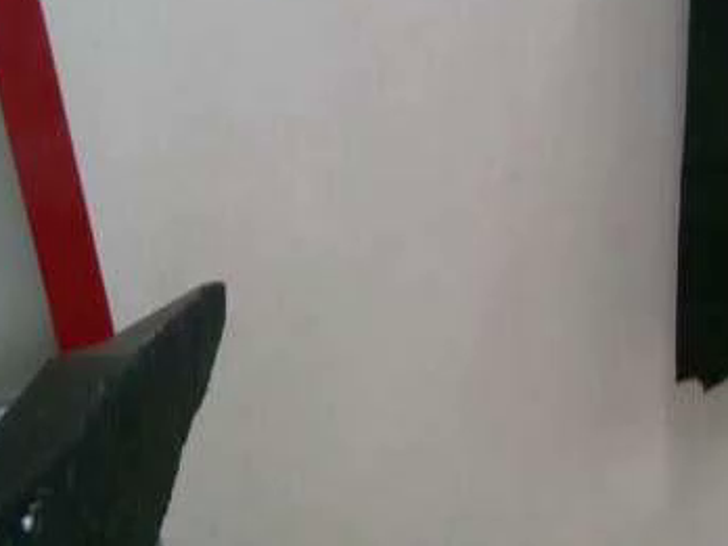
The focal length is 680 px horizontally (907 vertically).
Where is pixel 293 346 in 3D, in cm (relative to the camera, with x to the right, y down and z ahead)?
(-5.3, 4.5, 55.5)

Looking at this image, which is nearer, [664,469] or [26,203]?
[664,469]

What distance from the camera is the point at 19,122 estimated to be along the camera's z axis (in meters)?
0.760

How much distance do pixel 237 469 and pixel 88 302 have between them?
26.7cm

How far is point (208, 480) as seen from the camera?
0.610 m

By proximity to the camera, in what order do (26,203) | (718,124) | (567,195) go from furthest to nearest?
(26,203)
(567,195)
(718,124)

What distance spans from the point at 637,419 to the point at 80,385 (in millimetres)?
472

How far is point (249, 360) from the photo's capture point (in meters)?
0.570

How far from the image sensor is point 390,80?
0.484 metres

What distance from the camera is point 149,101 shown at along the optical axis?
535mm

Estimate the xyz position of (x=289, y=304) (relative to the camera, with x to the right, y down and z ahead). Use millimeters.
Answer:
(-56, 19, 547)

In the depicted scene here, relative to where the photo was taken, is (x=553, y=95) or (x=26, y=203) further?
(x=26, y=203)

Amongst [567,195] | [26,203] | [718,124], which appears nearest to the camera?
[718,124]

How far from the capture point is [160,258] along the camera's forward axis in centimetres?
56.7

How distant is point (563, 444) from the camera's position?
1.685ft

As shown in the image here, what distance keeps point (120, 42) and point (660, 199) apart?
0.402 meters

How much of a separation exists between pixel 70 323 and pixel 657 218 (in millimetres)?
615

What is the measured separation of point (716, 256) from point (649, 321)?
2.89 inches

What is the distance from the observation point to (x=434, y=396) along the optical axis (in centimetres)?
53.3

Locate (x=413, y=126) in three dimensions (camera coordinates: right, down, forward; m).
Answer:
(0.037, -0.078, 0.487)

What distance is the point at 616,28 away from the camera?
435mm

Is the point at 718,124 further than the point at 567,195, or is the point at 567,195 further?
the point at 567,195

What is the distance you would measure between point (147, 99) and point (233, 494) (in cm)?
25.9
